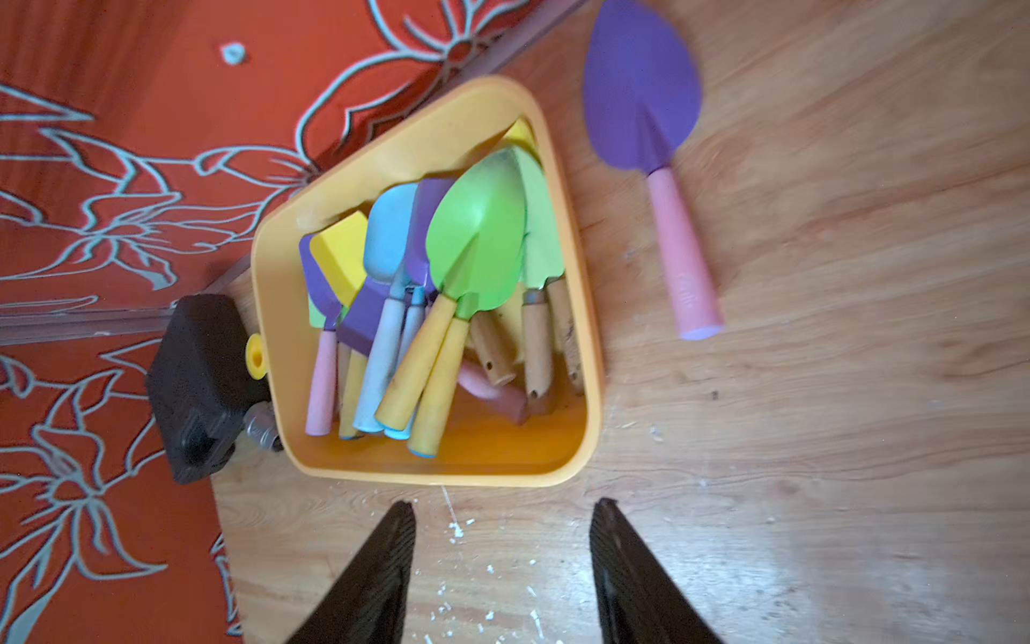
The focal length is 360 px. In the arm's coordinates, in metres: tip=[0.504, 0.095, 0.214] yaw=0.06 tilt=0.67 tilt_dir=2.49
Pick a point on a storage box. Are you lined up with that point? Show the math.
Storage box: pixel (445, 474)
Spot straight below the gripper: (644, 380)
Error right in the image: about -0.126 m
Error up in the image: about -0.070 m
Image right, in the arm's axes = (cos(yaw), sin(yaw)) = (cos(0.06), sin(0.06)) = (0.998, 0.060)
Image up, in the arm's axes = (-sin(yaw), cos(yaw)) = (-0.060, 0.998)
Move = error right * image right + error up * image up = -0.126 * (0.998, 0.060) + (-0.070) * (-0.060, 0.998) = (-0.122, -0.077) m
New position = tip + move = (0.504, 0.095) + (-0.122, -0.077) = (0.382, 0.018) m
Distance to move = sqrt((-0.122)^2 + (-0.077)^2) = 0.144 m
Lined up (within 0.02 m)? 0.144 >= 0.02, so no
